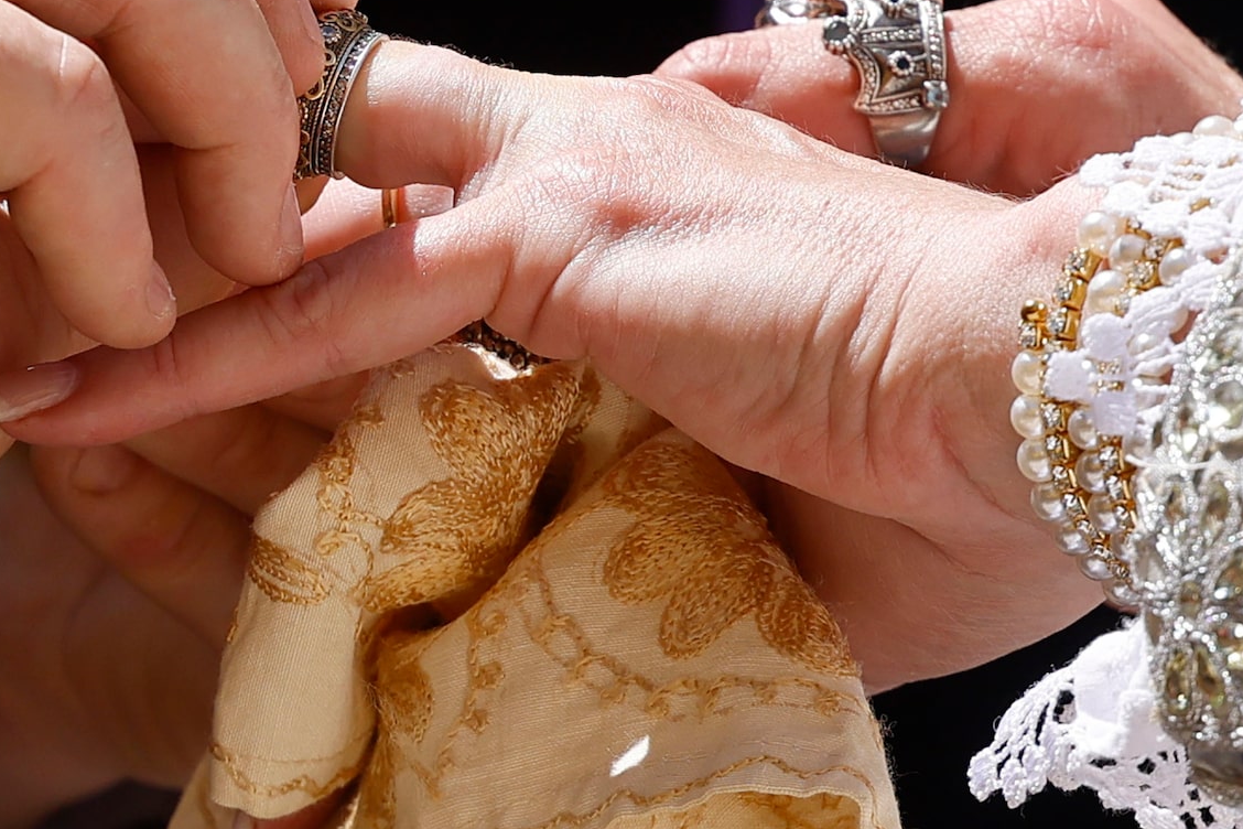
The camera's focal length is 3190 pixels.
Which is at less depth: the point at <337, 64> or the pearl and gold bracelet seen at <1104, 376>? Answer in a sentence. Looking at the point at <337, 64> and the pearl and gold bracelet seen at <1104, 376>, the camera sits closer to the pearl and gold bracelet seen at <1104, 376>.
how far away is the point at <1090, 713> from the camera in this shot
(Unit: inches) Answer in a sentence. From where the picture was taken, the point at <1090, 713> is about 20.6 inches away.
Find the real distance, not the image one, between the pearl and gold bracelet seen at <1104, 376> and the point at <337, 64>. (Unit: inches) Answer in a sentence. Going straight from the pearl and gold bracelet seen at <1104, 376> to the point at <337, 64> covers 6.5 inches.
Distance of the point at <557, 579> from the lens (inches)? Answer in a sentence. Relative to the camera, the point at <557, 579> sits at a depth of 21.7 inches.
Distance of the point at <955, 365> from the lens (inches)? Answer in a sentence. The point at <955, 365> appears at a camera distance of 19.9 inches.
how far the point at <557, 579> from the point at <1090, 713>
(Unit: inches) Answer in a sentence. The point at <557, 579> and the point at <1090, 713> sit about 3.7 inches from each other.
